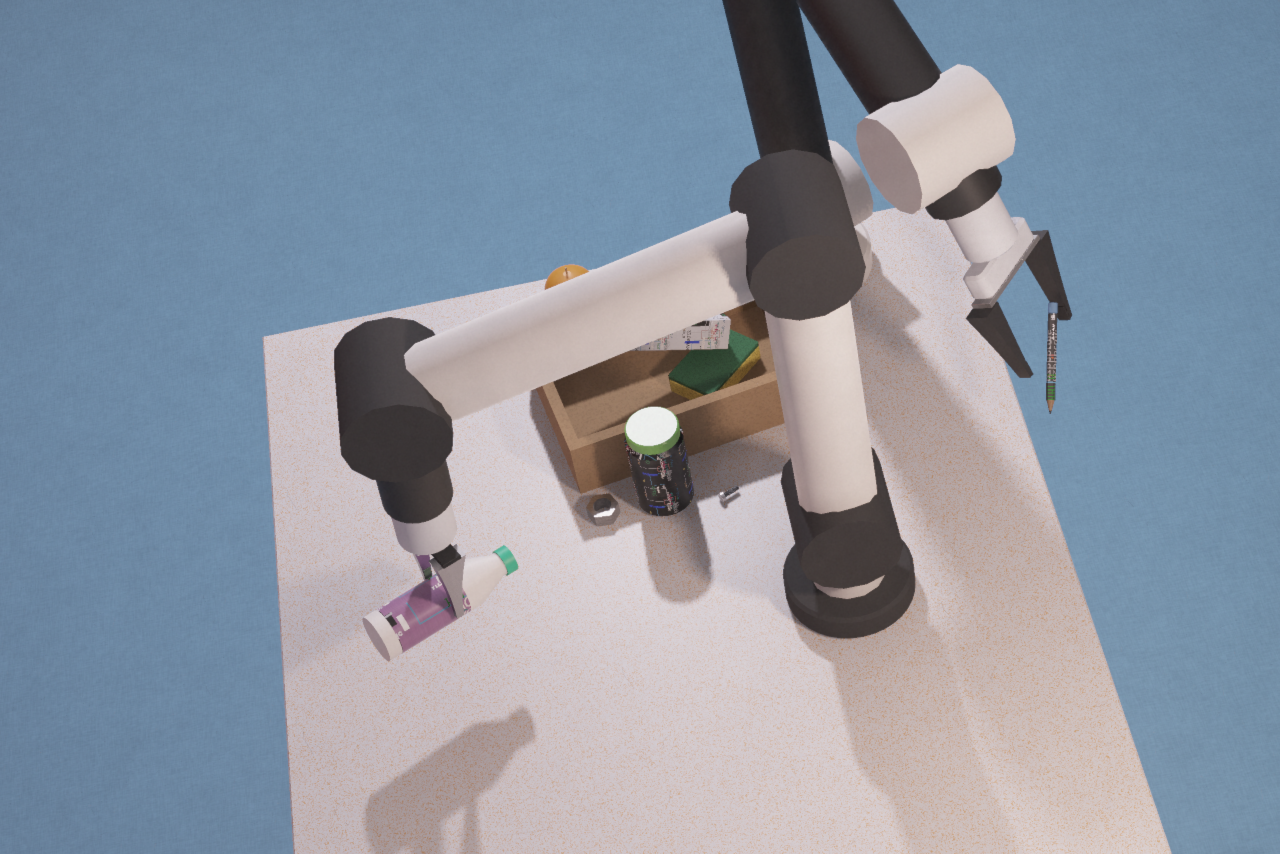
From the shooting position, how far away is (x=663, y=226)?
4371mm

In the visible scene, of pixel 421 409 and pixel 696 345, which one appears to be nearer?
pixel 421 409

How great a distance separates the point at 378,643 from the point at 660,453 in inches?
14.85

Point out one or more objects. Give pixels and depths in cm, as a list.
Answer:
- pencil [1051, 354]: 262.5 cm
- sponge [714, 367]: 291.9 cm

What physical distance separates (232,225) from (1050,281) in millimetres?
2246

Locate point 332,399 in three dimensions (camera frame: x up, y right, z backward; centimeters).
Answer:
(3.3, -36.8, -301.4)

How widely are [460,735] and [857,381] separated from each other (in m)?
0.587

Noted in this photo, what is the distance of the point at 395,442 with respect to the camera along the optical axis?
236.1 centimetres

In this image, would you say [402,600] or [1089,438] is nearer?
[402,600]

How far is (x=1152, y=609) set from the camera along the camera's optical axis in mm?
3690

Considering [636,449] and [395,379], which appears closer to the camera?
[395,379]

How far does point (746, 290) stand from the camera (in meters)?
2.306

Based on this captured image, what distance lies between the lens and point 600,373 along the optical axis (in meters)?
2.976

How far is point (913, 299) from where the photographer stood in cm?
298.9

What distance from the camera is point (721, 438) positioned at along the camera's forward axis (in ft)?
9.421

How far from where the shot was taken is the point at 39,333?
173.77 inches

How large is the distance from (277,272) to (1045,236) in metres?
2.116

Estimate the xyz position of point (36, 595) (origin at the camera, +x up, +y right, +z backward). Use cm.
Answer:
(-26.9, -96.2, -401.2)
